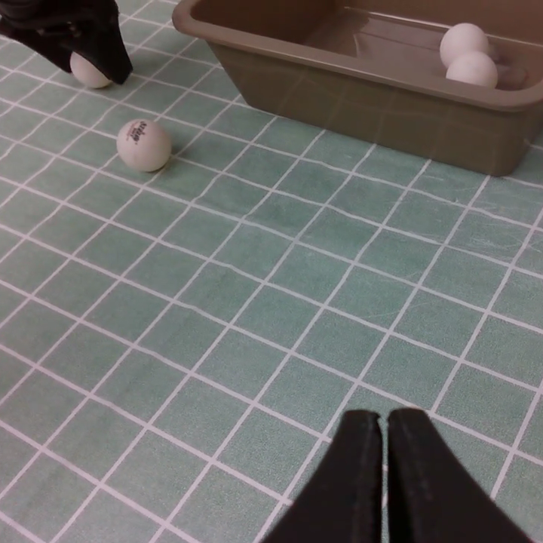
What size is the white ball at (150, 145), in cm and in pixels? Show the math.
True size ≈ 4.2 cm
Edge pixels: (117, 145), (171, 145)
Apparent size = 171 − 117 = 54 px
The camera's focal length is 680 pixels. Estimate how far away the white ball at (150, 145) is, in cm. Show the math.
Distance from the camera = focal length × true size ÷ apparent size = 680 × 4.2 ÷ 54 = 52.9 cm
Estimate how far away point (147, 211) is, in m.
0.536
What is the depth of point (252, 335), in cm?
44.4
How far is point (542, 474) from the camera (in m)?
0.361
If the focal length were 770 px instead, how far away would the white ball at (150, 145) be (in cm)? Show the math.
Distance from the camera = focal length × true size ÷ apparent size = 770 × 4.2 ÷ 54 = 59.9 cm
